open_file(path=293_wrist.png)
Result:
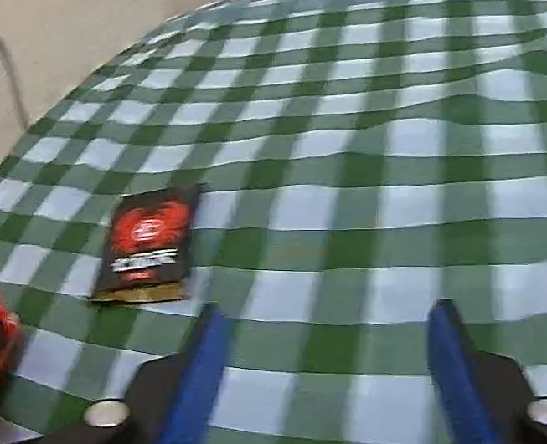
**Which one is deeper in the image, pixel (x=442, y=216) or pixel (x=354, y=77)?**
Probably pixel (x=354, y=77).

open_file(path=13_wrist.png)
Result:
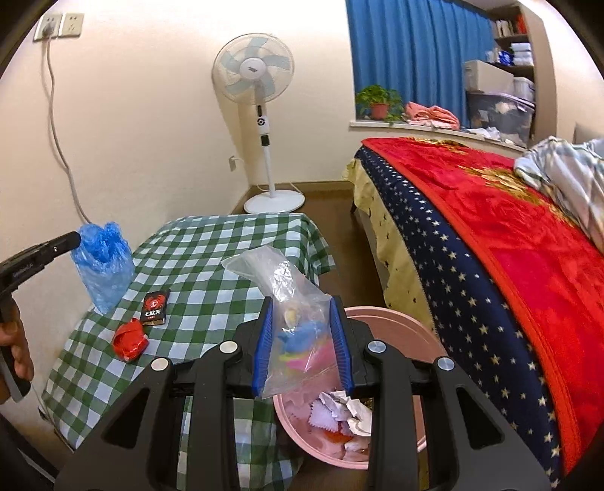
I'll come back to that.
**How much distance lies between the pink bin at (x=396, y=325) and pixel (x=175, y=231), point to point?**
The distance is about 61.2 centimetres.

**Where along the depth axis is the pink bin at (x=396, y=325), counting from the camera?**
Estimated at 33.6 centimetres.

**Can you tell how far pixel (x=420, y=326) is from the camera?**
The depth is 30.5 centimetres.

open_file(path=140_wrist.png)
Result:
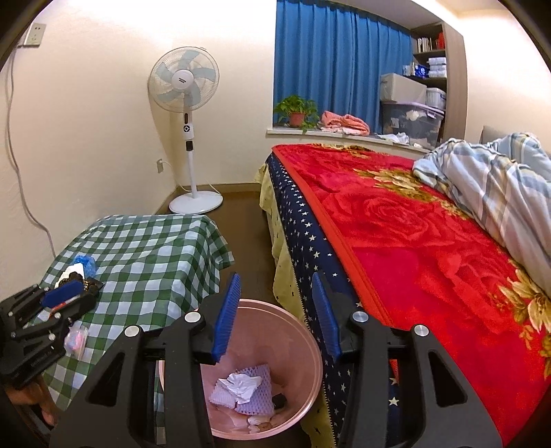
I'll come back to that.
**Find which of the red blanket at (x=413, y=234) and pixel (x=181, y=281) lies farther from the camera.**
That would be pixel (x=181, y=281).

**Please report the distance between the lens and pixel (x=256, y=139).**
I'd say 148.3 centimetres.

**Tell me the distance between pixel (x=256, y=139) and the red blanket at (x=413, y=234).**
I'd say 140.7 centimetres.

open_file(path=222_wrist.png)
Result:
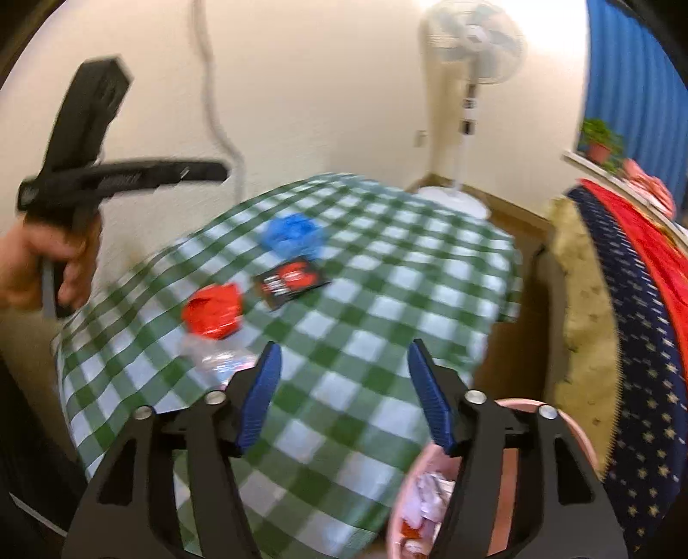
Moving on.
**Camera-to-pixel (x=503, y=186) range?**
Close to 119.6 centimetres.

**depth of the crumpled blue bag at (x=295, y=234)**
Approximately 38.7 centimetres.

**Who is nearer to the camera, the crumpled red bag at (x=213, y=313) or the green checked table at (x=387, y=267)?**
The nearer one is the crumpled red bag.

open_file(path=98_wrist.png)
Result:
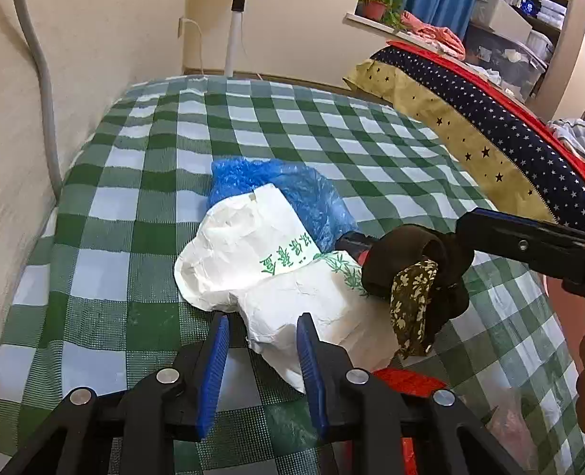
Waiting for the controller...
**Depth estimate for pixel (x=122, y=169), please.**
Roughly 18.7 centimetres.

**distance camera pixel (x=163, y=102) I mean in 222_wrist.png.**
The camera is 25.4 centimetres from pixel (x=163, y=102).

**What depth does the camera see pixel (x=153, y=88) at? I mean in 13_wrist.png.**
52.4 centimetres or so.

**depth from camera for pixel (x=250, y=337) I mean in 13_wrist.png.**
Pixel (x=250, y=337) sits about 8.1 centimetres away.

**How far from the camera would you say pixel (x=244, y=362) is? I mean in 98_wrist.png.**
Depth: 12.7 centimetres.

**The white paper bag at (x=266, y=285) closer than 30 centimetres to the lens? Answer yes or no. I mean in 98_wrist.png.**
yes

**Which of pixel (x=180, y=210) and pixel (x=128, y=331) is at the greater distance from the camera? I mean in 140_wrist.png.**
pixel (x=180, y=210)

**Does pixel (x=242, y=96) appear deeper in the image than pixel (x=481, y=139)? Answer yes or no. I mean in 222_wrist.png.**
no

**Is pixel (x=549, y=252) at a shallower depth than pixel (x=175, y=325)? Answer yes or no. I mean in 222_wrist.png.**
no

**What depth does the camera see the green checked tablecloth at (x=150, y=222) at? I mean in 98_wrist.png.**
16.2 centimetres from the camera.

